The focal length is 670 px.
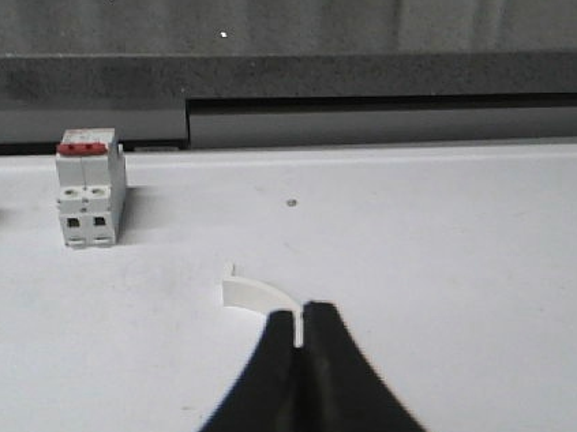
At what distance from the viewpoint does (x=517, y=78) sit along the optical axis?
57.2cm

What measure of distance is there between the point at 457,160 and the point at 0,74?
1.278ft

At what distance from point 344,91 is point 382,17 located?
11.1 centimetres

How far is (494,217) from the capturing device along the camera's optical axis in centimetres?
52.5

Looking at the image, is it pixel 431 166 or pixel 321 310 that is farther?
pixel 431 166

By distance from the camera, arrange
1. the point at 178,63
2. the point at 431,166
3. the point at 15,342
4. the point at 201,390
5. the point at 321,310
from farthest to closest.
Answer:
the point at 431,166 > the point at 178,63 > the point at 15,342 > the point at 201,390 > the point at 321,310

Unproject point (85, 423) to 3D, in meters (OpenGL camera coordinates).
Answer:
(-0.107, -0.109, -0.365)

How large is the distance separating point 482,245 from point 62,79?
0.353 m

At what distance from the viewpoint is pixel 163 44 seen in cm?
55.5

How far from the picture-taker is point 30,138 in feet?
1.954

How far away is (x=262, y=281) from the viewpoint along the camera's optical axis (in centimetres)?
46.0

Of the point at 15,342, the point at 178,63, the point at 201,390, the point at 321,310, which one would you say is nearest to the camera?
the point at 321,310

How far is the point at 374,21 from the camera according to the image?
0.615 meters

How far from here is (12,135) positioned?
59.1 centimetres

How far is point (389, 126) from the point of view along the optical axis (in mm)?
611

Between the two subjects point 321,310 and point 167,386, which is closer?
point 321,310

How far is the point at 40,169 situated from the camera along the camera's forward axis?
572 millimetres

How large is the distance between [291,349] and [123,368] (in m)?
0.321

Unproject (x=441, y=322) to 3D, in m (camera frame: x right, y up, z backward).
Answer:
(0.097, -0.067, -0.430)

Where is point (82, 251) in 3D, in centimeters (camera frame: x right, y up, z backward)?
(-14.7, -2.5, -48.4)

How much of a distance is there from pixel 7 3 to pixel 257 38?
0.826ft

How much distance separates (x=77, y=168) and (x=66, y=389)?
0.154m

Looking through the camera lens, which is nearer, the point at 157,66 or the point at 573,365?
the point at 573,365
